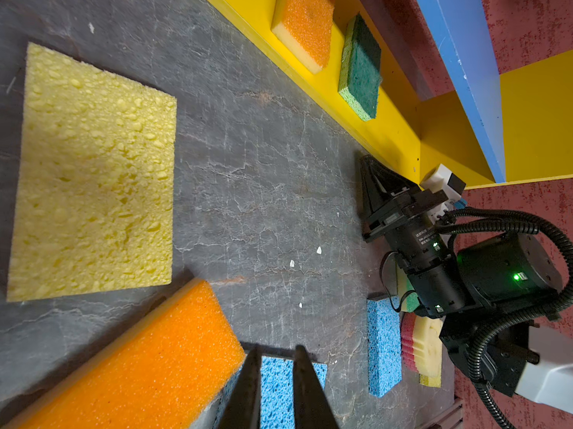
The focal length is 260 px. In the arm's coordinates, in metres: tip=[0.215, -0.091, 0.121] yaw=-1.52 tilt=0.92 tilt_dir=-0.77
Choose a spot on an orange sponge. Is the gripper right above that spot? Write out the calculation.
Orange sponge: pixel (304, 5)
Where the gripper would land: (167, 312)
Offset right in the picture ~ 0.122 m
Offset up in the picture ~ 0.265 m
Picture right, in the arm's axes = (cos(yaw), sin(yaw)) = (cos(-1.52), sin(-1.52)) = (0.051, -0.999)
Picture up, in the arm's axes = (-sin(yaw), cos(yaw)) = (0.999, 0.051)
Move = offset right * picture right + offset up * picture up = 0.122 * (0.051, -0.999) + 0.265 * (0.999, 0.051) = (0.271, -0.108) m
Target = tip + move = (0.215, -0.091) + (0.271, -0.108) = (0.486, -0.199) m
Length of the move = sqrt(0.271**2 + (-0.108)**2) = 0.292 m
Lined up (within 0.02 m)? 0.292 >= 0.02, so no
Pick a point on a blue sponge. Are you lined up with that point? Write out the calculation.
Blue sponge: pixel (384, 321)
Where the gripper would land: (167, 312)
Offset right in the picture ~ 0.313 m
Offset up in the picture ~ -0.067 m
Picture right, in the arm's axes = (cos(yaw), sin(yaw)) = (cos(-1.52), sin(-1.52)) = (0.051, -0.999)
Picture up, in the arm's axes = (-sin(yaw), cos(yaw)) = (0.999, 0.051)
Move = offset right * picture right + offset up * picture up = 0.313 * (0.051, -0.999) + (-0.067) * (0.999, 0.051) = (-0.051, -0.316) m
Target = tip + move = (0.215, -0.091) + (-0.051, -0.316) = (0.164, -0.407) m
Length of the move = sqrt((-0.051)**2 + (-0.316)**2) = 0.320 m
Lined up (within 0.02 m)? 0.320 >= 0.02, so no
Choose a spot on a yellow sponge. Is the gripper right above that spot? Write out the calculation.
Yellow sponge: pixel (92, 241)
Where the gripper would land: (167, 312)
Offset right in the picture ~ -0.041 m
Offset up in the picture ~ 0.042 m
Picture right, in the arm's axes = (cos(yaw), sin(yaw)) = (cos(-1.52), sin(-1.52)) = (0.051, -0.999)
Picture up, in the arm's axes = (-sin(yaw), cos(yaw)) = (0.999, 0.051)
Move = offset right * picture right + offset up * picture up = -0.041 * (0.051, -0.999) + 0.042 * (0.999, 0.051) = (0.040, 0.043) m
Target = tip + move = (0.215, -0.091) + (0.040, 0.043) = (0.255, -0.048) m
Length of the move = sqrt(0.040**2 + 0.043**2) = 0.059 m
Lined up (within 0.02 m)? 0.059 >= 0.02, so no
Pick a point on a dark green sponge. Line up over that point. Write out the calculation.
Dark green sponge: pixel (361, 78)
Where the gripper would land: (167, 312)
Offset right in the picture ~ 0.237 m
Offset up in the picture ~ 0.241 m
Picture right, in the arm's axes = (cos(yaw), sin(yaw)) = (cos(-1.52), sin(-1.52)) = (0.051, -0.999)
Picture up, in the arm's axes = (-sin(yaw), cos(yaw)) = (0.999, 0.051)
Move = offset right * picture right + offset up * picture up = 0.237 * (0.051, -0.999) + 0.241 * (0.999, 0.051) = (0.253, -0.224) m
Target = tip + move = (0.215, -0.091) + (0.253, -0.224) = (0.468, -0.315) m
Length of the move = sqrt(0.253**2 + (-0.224)**2) = 0.338 m
Lined up already (within 0.02 m)? 0.338 >= 0.02, so no
